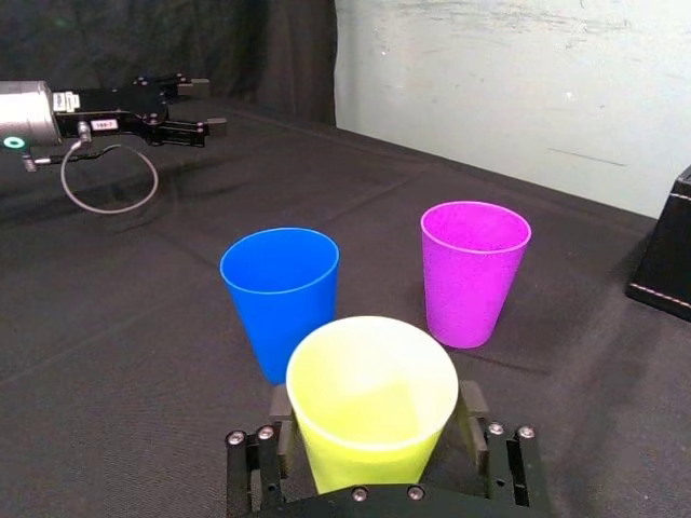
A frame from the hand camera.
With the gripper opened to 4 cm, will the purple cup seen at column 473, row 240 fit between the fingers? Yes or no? no
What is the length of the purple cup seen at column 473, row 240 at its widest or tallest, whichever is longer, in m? About 0.093 m, I think.
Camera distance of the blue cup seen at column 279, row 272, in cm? That's 26.8 cm.
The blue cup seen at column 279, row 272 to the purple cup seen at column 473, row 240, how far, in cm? Approximately 13.3 cm.
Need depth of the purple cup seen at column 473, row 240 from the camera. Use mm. I'd estimate 292 mm.
